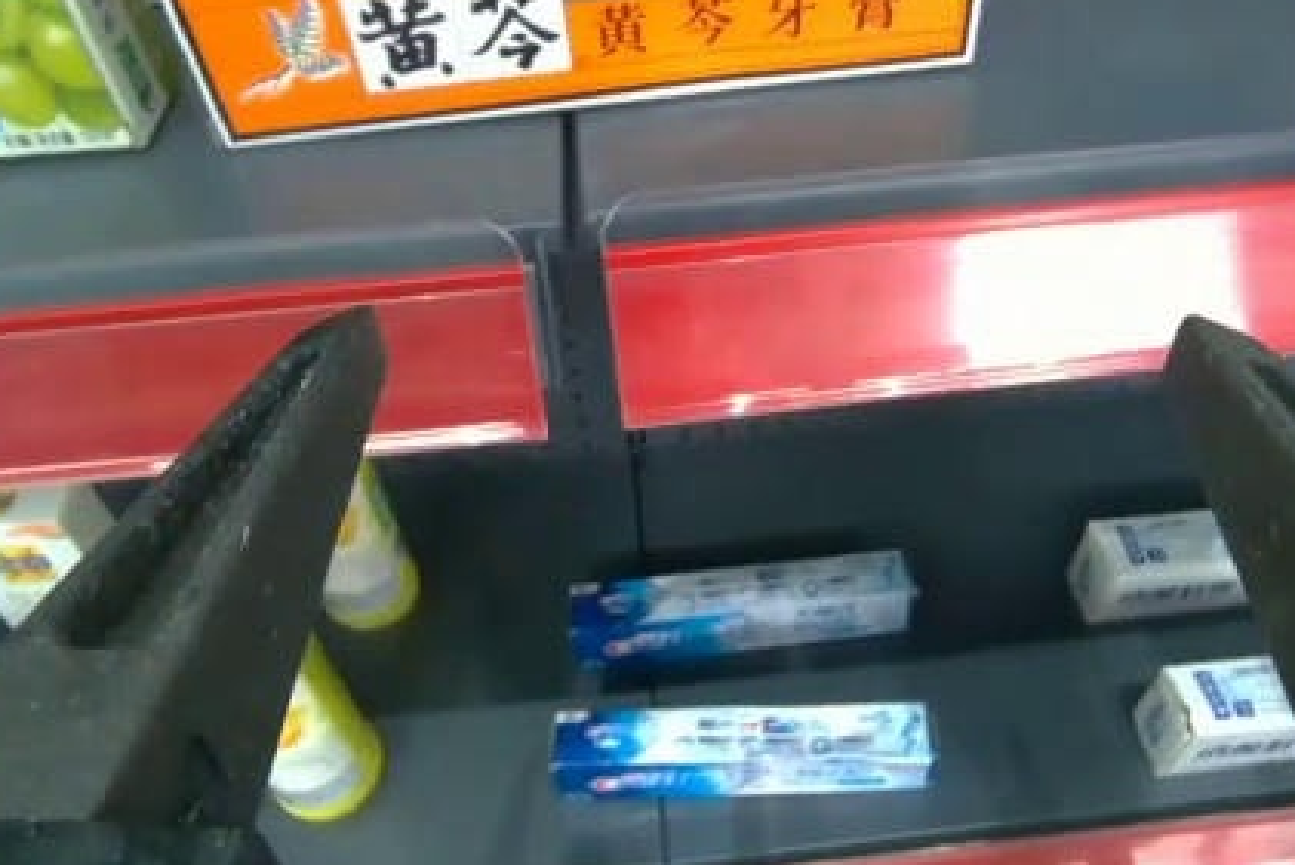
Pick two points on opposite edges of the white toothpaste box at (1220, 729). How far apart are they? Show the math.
True span ≈ 5.6 cm
Edges: (1212, 664), (1225, 768)
Apparent span = √((1225 − 1212)² + (768 − 664)²) = 105 px
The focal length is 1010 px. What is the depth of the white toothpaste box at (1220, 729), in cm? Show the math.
Depth = focal length × true span / apparent span = 1010 × 5.6 / 105 = 53.9 cm
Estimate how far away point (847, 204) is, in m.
0.224
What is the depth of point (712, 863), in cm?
54.0
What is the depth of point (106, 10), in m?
0.235
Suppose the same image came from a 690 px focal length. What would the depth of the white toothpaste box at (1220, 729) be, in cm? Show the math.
Depth = focal length × true span / apparent span = 690 × 5.6 / 105 = 36.8 cm
